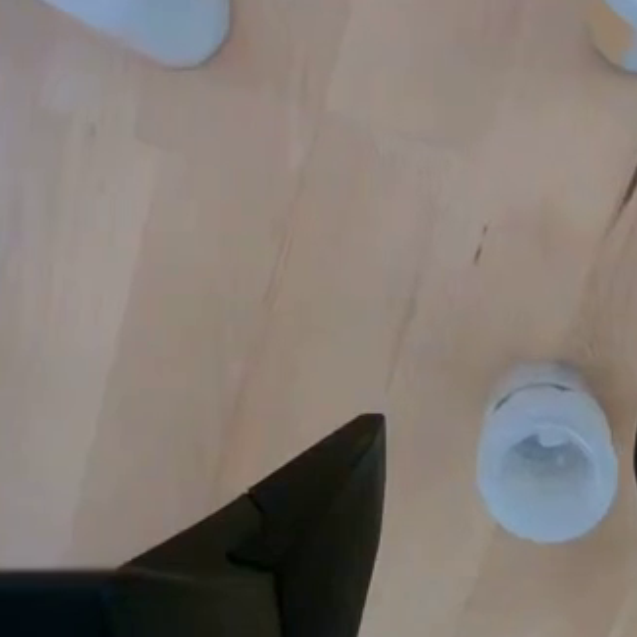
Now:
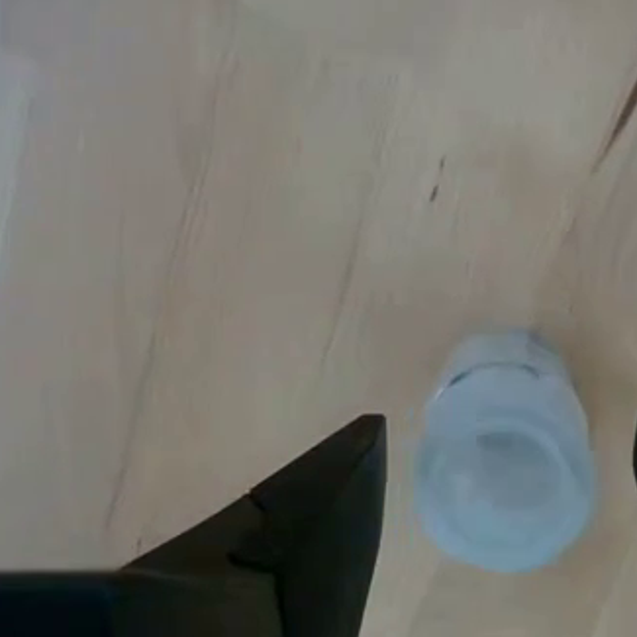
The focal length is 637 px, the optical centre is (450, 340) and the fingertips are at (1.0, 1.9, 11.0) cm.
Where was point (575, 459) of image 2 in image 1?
[599, 456]
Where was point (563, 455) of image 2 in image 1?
[590, 453]
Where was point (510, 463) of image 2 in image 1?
[549, 457]
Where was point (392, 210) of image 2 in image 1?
[444, 266]
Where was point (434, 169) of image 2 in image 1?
[478, 234]
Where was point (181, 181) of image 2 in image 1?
[271, 245]
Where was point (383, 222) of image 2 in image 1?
[437, 275]
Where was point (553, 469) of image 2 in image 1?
[583, 464]
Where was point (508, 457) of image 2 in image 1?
[547, 452]
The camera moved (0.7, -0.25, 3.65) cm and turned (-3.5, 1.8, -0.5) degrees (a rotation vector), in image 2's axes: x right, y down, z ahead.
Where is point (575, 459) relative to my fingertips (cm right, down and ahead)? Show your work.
In image 1: (599, 456)
Lens distortion: small
Without the rotation = (599, 456) rotated by (3.5, -1.8, 0.5) degrees = (576, 417)
Parallax in y = 417 - 459 = -42 px
Pixels from centre = 417 - 340 = 77 px
Depth = (focal length · move down - pixels from centre · move ahead) / parallax = (637 · (-0.25) - 77 · 3.65) / (-42) = (-159.25 - 281.05) / (-42) = -440.3 / (-42) = 10.5 cm
Right of the camera = (x - centre x) · depth / focal length = (575 - 450) · 10.5 / 637 = 2.1 cm
Down from the camera = (y - centre y) · depth / focal length = (459 - 340) · 10.5 / 637 = 2.0 cm
From the fingertips = (right, down, depth) - fingertips = (2.1, 2.0, 10.5) - (1.0, 1.9, 11.0) = (1.1, 0.1, -0.5) cm
Would the fingertips close on that exact spot? yes
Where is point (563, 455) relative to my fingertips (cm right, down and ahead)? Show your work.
In image 1: (590, 453)
Lens distortion: small
Without the rotation = (590, 453) rotated by (3.5, -1.8, 0.5) degrees = (567, 414)
Parallax in y = 414 - 455 = -41 px
Pixels from centre = 414 - 340 = 74 px
Depth = (focal length · move down - pixels from centre · move ahead) / parallax = (637 · (-0.25) - 74 · 3.65) / (-41) = (-159.25 - 270.1) / (-41) = -429.35 / (-41) = 10.5 cm
Right of the camera = (x - centre x) · depth / focal length = (563 - 450) · 10.5 / 637 = 1.9 cm
Down from the camera = (y - centre y) · depth / focal length = (455 - 340) · 10.5 / 637 = 1.9 cm
From the fingertips = (right, down, depth) - fingertips = (1.9, 1.9, 10.5) - (1.0, 1.9, 11.0) = (0.9, 0.0, -0.5) cm
Would the fingertips close on that exact spot? yes
